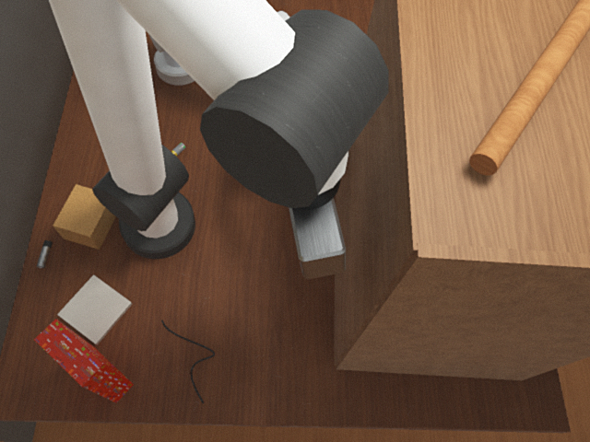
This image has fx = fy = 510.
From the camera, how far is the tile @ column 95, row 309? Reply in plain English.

The distance from the camera to the tile @ column 95, row 309 is 87.6 centimeters.

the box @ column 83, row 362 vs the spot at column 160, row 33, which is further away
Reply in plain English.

Of the two, the box @ column 83, row 362 and the spot at column 160, row 33, the farther is the box @ column 83, row 362.

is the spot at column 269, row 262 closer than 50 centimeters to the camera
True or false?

False

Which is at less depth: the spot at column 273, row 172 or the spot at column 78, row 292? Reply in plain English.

Comparing how far the spot at column 273, row 172 and the spot at column 78, row 292 are from the camera, the nearer is the spot at column 273, row 172.

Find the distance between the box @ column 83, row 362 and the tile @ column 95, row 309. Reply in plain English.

Measured point to point, the box @ column 83, row 362 and the tile @ column 95, row 309 are 21.5 centimeters apart.

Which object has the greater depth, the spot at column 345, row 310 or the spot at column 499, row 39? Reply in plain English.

Of the spot at column 345, row 310 and the spot at column 499, row 39, the more remote from the camera is the spot at column 345, row 310.

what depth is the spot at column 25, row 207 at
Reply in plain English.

The picture puts the spot at column 25, row 207 at a depth of 130.9 centimeters.

